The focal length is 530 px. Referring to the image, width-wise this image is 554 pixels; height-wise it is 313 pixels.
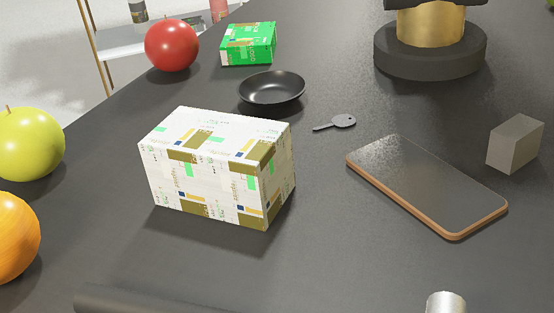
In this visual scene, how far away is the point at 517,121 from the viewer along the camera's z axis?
503 mm

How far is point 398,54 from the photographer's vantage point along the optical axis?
655 millimetres

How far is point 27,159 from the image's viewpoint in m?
0.526

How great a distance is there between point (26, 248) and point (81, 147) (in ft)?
0.670

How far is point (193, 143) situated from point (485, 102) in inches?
13.68

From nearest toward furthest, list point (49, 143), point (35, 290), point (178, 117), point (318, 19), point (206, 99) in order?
point (35, 290)
point (178, 117)
point (49, 143)
point (206, 99)
point (318, 19)

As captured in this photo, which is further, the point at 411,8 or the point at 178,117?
the point at 411,8

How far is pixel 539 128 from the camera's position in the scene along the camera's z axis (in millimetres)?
496

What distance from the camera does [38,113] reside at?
54.5cm

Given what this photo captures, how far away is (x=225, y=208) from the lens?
1.548ft

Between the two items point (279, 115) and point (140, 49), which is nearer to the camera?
point (279, 115)

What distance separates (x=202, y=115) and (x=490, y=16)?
0.530 metres

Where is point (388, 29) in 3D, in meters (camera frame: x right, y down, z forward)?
(0.151, -0.173, 0.718)

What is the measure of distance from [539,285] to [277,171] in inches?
8.83

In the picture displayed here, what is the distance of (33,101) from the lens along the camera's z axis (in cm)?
216.4

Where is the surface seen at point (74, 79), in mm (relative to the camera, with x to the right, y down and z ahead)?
(-880, -336, 2301)

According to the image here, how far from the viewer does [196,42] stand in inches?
28.88

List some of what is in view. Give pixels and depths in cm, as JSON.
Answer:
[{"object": "key", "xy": [339, 122], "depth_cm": 59.7}, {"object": "phone", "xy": [427, 186], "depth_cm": 48.5}, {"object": "box", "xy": [249, 44], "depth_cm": 73.8}]
